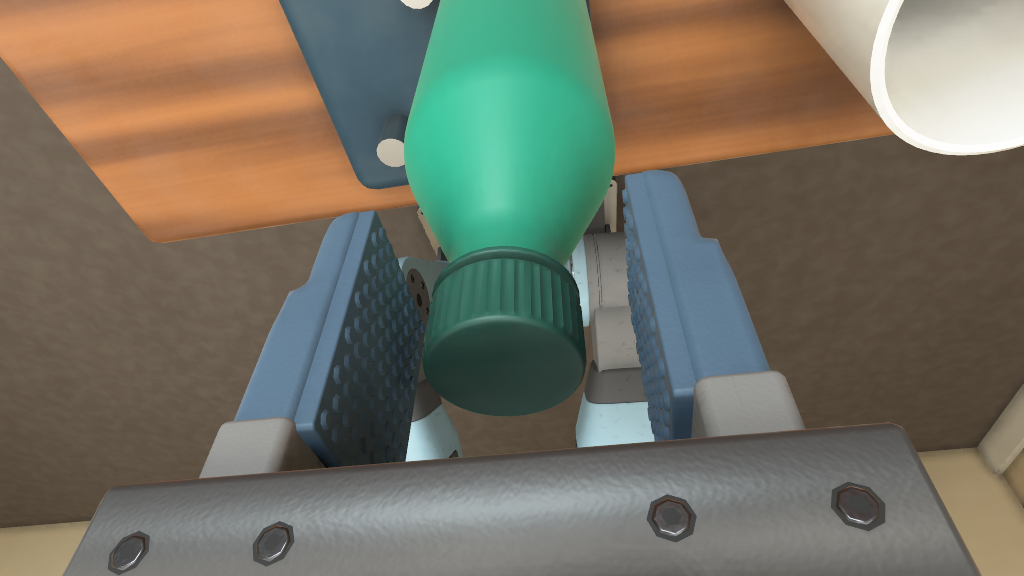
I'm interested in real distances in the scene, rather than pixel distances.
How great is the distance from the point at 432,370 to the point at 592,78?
0.09 m

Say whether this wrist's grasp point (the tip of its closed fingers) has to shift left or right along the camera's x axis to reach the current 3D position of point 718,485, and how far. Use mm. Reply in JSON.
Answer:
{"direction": "right", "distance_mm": 21}

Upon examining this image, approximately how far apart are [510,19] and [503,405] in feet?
0.35

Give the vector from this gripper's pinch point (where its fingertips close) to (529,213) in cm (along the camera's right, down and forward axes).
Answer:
(0.4, -1.0, -0.2)

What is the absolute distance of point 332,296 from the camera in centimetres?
10.4

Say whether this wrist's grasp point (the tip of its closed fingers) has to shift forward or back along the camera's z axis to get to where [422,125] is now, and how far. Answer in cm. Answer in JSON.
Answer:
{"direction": "forward", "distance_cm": 1.8}

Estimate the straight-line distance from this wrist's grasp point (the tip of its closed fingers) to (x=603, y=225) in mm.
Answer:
1168

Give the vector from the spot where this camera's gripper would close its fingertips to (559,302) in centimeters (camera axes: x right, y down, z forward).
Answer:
(0.9, 0.9, -2.0)

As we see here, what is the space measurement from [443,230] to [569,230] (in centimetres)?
3.0

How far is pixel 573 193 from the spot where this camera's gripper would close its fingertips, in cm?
2.3

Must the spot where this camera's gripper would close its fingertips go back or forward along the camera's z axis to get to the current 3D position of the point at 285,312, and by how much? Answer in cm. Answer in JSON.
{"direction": "back", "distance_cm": 2.9}

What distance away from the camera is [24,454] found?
2.08 m

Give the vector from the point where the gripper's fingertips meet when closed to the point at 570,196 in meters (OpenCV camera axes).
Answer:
(0.013, -0.015, 0.007)

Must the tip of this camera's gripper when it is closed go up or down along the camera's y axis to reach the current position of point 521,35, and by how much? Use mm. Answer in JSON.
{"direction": "up", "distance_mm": 61}

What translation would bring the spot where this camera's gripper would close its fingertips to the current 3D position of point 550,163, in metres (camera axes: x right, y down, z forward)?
(0.009, -0.023, 0.005)

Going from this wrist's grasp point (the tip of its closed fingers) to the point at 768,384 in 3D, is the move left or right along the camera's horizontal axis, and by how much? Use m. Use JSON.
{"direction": "right", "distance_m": 0.032}

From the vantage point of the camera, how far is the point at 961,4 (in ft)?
0.81

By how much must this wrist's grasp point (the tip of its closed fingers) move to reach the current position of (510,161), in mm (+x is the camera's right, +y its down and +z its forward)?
(-1, -22, 2)

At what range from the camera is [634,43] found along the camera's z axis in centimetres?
29.6

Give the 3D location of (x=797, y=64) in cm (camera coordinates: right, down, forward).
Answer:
(14.7, -11.5, 30.3)
